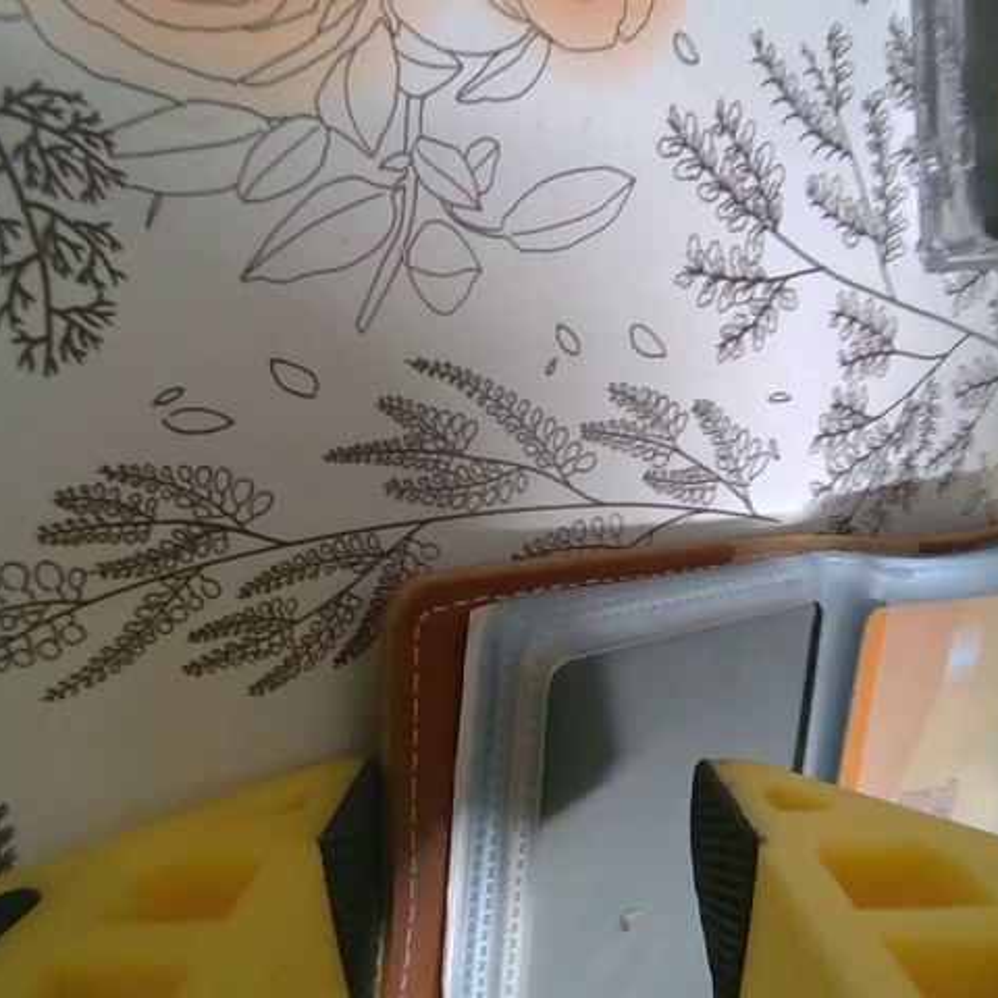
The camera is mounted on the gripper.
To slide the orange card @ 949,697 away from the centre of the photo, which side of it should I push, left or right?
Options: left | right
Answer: left
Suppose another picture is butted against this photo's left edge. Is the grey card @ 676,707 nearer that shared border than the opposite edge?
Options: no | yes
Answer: no
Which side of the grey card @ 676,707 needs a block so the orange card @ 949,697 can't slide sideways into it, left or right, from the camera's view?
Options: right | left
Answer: right
